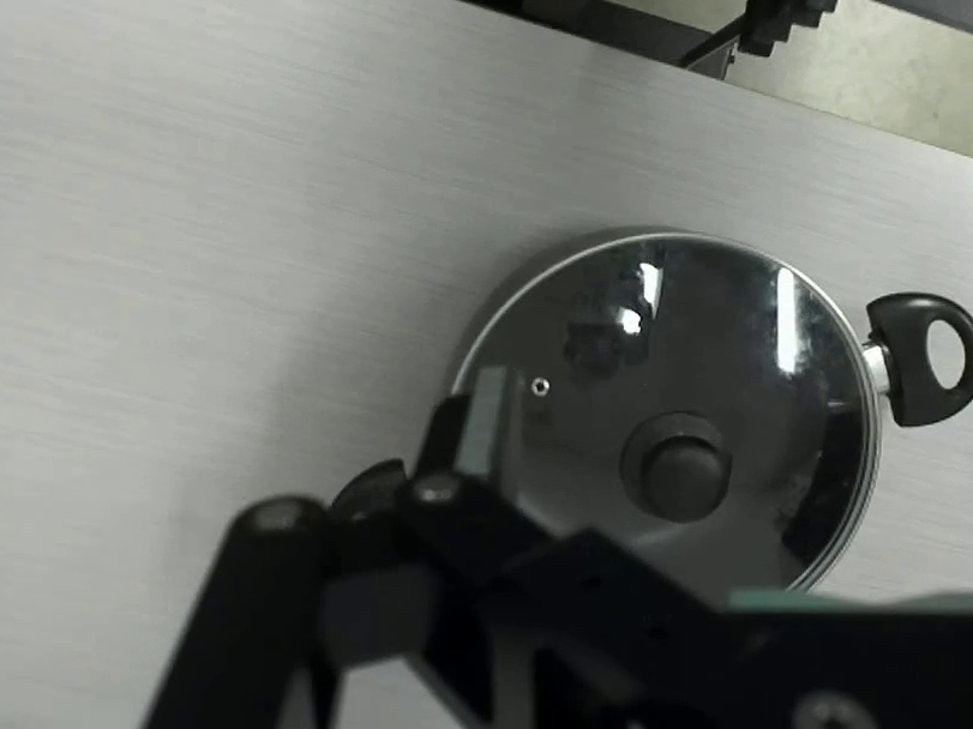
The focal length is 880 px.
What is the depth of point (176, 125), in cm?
54.4
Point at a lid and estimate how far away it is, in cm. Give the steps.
Location: (700, 419)
Edges: (491, 321), (870, 484)
Size in pixels = √((870 - 491)² + (484 - 321)²) = 413 px
Physical size ≈ 23.3 cm
Depth = focal length · physical size / size in pixels = 880 · 23.3 / 413 = 49.6 cm
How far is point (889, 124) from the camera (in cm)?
151.1
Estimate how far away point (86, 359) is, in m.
0.562
